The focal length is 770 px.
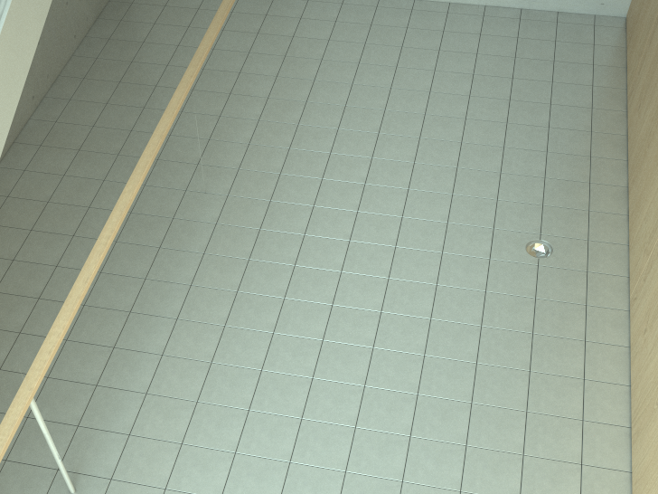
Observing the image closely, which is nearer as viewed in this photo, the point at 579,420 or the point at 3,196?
the point at 579,420

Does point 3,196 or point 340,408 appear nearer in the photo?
point 340,408

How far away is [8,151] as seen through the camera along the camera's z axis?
255 inches

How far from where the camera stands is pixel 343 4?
8261mm

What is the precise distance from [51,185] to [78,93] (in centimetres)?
123

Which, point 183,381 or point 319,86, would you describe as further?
point 319,86

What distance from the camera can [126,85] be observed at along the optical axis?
7213mm

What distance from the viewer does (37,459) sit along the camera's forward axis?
4213 millimetres

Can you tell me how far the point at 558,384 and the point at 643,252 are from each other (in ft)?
3.56

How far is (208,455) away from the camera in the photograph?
4264mm

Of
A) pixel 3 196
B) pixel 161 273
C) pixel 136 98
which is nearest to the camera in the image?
pixel 161 273

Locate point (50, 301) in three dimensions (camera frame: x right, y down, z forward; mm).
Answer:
(-1855, 332, 5209)

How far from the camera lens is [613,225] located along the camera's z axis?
5.89 meters

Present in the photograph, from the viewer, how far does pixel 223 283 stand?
5.37 m

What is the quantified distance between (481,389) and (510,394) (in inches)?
6.8

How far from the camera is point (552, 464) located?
14.0ft

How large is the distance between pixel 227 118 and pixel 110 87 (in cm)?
112

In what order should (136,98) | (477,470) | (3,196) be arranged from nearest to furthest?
(477,470) → (3,196) → (136,98)

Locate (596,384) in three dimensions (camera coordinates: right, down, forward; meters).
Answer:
(1.62, 0.80, 4.75)

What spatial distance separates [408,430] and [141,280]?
215 cm

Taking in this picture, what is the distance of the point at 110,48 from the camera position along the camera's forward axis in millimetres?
7662

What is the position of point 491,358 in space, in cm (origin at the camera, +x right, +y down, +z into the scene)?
(101, 67, 489)

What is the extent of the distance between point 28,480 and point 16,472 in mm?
97
